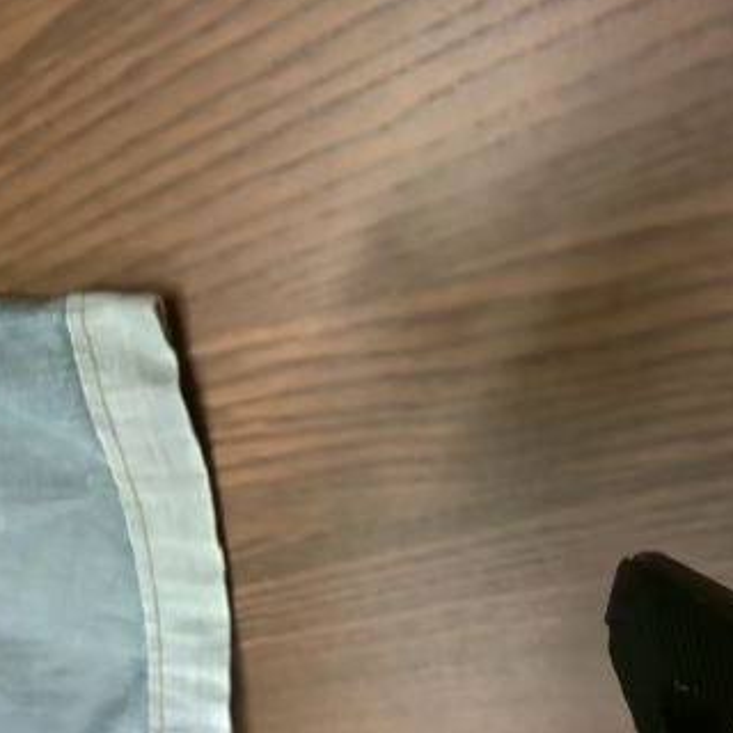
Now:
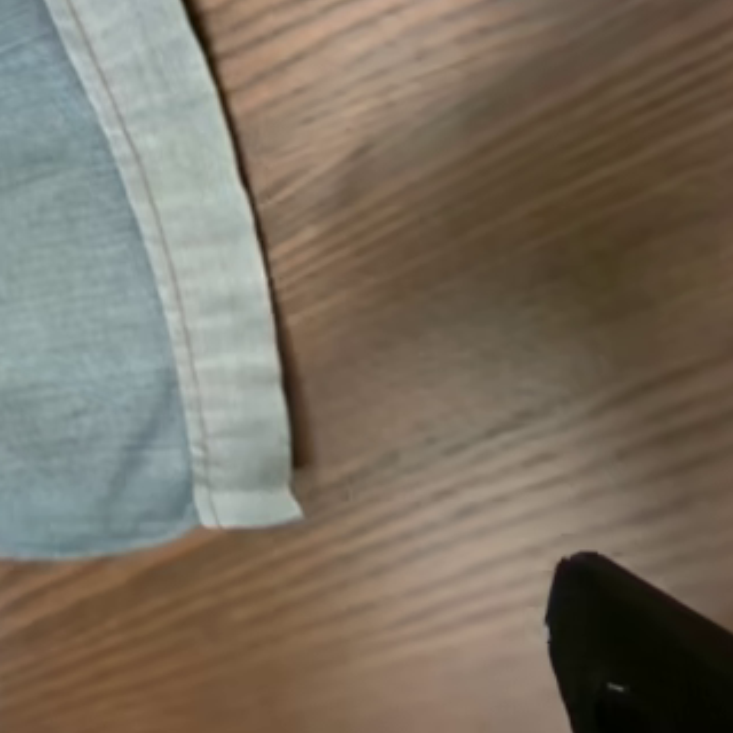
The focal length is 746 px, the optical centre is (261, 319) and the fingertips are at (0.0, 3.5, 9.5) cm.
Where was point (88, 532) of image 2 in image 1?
out of view
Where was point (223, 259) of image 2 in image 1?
[196, 593]
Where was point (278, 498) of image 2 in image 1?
out of view
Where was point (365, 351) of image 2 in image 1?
[304, 682]
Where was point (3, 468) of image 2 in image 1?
out of view
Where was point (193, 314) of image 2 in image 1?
[167, 628]
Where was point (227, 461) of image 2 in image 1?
out of view
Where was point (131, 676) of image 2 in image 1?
out of view
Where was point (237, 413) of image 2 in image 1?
[191, 717]
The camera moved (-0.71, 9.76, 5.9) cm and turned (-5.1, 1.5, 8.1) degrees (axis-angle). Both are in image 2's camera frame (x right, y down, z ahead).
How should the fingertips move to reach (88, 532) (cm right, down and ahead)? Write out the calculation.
In image 1: out of view, so can't triangulate
Depth ≈ 26.4 cm
Right of the camera = (x - centre x) · depth / focal length = (88 - 261) · 26.4 / 746 = -6.1 cm
Down from the camera = (y - centre y) · depth / focal length = (532 - 319) · 26.4 / 746 = 7.5 cm
Offset = (right, down, depth) - fingertips = (-6.1, 7.5, 26.4) - (0.0, 3.5, 9.5) = (-6.1, 4.0, 16.9) cm
Between the fingers? no
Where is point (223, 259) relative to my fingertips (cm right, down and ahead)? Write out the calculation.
In image 1: (196, 593)
Lens distortion: small
Without the rotation = (196, 593) rotated by (5.1, -1.5, -8.1) degrees = (212, 528)
Parallax in y = 528 - 259 = 269 px
Pixels from centre = 528 - 319 = 209 px
Depth = (focal length · move down - pixels from centre · move ahead) / parallax = (746 · 9.76 - 209 · 5.9) / 269 = (7280.96 - 1233.1) / 269 = 6047.86 / 269 = 22.5 cm
Right of the camera = (x - centre x) · depth / focal length = (223 - 261) · 22.5 / 746 = -1.1 cm
Down from the camera = (y - centre y) · depth / focal length = (259 - 319) · 22.5 / 746 = -1.8 cm
Offset = (right, down, depth) - fingertips = (-1.1, -1.8, 22.5) - (0.0, 3.5, 9.5) = (-1.1, -5.3, 13.0) cm
Between the fingers? no
